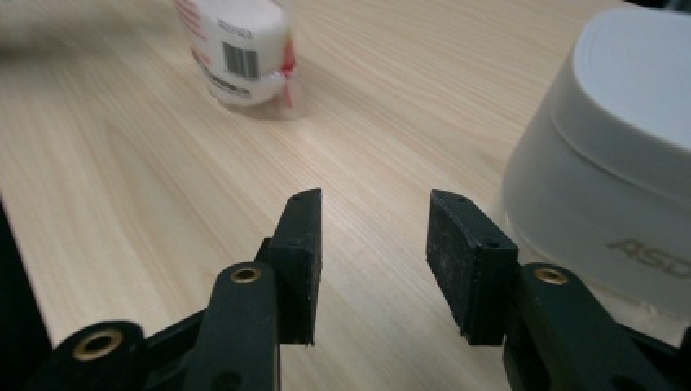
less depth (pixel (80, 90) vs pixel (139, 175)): pixel (139, 175)
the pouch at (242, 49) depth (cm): 20.5
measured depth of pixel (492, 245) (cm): 7.3
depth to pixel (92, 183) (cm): 21.1
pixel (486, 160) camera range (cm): 23.3
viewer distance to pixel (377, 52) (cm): 31.9
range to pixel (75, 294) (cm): 16.7
